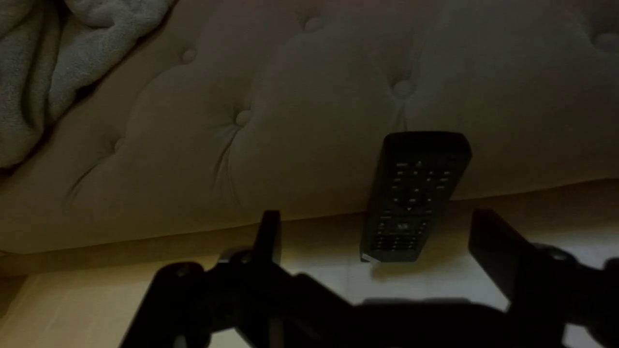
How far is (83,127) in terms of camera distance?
428 millimetres

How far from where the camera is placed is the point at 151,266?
1.506ft

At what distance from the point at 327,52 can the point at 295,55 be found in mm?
35

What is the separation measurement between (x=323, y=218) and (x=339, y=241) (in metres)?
0.031

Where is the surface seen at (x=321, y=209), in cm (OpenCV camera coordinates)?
(1.0, 2.9, 31.5)

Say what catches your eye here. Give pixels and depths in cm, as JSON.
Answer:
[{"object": "black remote control", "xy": [415, 198], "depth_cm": 25.0}]

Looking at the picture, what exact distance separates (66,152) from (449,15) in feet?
1.447

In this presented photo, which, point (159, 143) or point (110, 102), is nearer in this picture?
point (159, 143)

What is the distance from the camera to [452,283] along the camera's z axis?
1.123ft

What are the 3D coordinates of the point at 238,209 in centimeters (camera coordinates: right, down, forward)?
(-6.6, 3.0, 32.5)

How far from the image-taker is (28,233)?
0.405m

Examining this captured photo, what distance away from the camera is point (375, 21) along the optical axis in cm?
35.1

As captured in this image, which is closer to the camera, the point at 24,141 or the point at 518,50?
the point at 518,50

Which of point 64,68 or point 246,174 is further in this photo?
point 64,68

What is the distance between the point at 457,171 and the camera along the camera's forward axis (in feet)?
0.734

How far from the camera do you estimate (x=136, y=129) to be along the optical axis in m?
0.389

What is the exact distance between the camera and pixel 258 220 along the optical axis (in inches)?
13.19

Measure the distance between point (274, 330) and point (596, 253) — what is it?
340 millimetres
